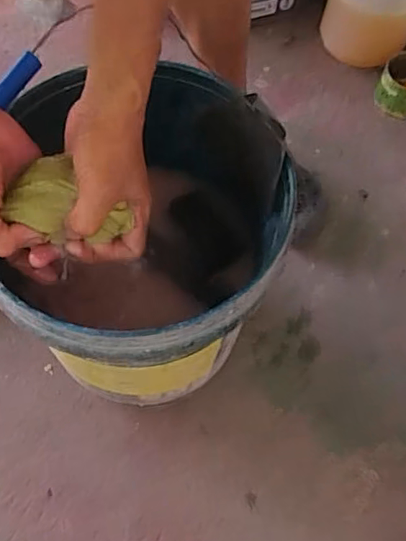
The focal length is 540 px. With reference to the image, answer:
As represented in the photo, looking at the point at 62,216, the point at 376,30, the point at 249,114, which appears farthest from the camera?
the point at 376,30

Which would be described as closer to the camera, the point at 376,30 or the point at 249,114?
the point at 249,114

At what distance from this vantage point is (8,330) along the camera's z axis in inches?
29.17

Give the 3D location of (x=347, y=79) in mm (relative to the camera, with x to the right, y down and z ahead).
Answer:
(270, -362, 1041)

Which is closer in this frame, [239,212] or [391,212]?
[239,212]

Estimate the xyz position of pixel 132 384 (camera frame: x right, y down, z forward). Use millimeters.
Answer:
(-76, 121, 576)

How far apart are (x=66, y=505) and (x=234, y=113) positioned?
1.638 feet

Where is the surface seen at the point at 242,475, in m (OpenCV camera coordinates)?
(0.046, 0.253, 0.681)

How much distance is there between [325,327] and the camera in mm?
784

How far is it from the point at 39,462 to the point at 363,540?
40.2 centimetres

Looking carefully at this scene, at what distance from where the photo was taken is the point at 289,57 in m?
1.057

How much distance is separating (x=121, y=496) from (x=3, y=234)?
40.4 centimetres

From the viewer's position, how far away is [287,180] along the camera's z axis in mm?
503

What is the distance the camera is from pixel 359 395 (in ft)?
2.446

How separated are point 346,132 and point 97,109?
0.670m

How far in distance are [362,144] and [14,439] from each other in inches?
28.98

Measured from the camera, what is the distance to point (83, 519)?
2.124ft

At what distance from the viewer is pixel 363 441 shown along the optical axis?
716mm

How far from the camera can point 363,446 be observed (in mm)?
712

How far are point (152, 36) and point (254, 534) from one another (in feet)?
1.828

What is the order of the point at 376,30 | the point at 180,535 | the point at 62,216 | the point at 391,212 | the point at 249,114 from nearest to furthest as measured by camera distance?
the point at 62,216, the point at 249,114, the point at 180,535, the point at 391,212, the point at 376,30

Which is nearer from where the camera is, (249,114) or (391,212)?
(249,114)

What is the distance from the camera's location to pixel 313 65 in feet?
3.457
